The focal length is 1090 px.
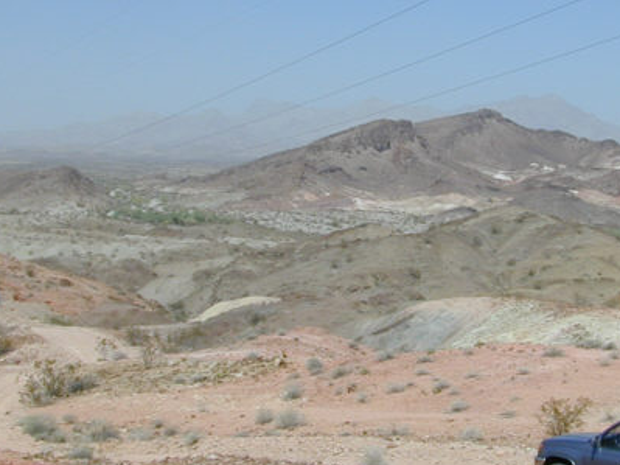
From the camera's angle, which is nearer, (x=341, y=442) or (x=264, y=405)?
(x=341, y=442)

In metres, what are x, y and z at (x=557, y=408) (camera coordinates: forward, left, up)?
(23.02, -5.30, -3.78)

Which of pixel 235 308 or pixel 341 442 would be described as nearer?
pixel 341 442

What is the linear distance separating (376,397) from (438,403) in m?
2.12

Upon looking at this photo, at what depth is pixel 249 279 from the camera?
69053mm

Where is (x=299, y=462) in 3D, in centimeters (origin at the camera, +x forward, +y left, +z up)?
(2137, 20, -447)

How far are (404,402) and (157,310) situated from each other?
1413 inches

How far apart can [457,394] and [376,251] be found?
4065 centimetres

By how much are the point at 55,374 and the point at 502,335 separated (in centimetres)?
1694

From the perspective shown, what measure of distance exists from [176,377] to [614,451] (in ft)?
67.0

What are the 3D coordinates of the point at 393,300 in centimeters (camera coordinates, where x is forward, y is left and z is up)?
(5825, -451, -367)

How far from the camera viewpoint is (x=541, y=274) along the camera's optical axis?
220ft

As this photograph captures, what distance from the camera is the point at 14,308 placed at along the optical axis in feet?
177

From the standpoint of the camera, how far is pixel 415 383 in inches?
1199

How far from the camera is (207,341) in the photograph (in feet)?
156

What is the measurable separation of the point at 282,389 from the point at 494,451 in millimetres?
10748

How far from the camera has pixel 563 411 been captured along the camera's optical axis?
992 inches

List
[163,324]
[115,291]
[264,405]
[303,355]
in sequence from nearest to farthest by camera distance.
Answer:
[264,405], [303,355], [163,324], [115,291]

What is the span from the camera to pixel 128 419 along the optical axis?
29.0m

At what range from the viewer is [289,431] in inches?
1025

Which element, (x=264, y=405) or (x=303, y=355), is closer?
(x=264, y=405)

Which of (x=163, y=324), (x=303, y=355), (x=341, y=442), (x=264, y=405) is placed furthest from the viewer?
(x=163, y=324)

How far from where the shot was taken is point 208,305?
220 ft
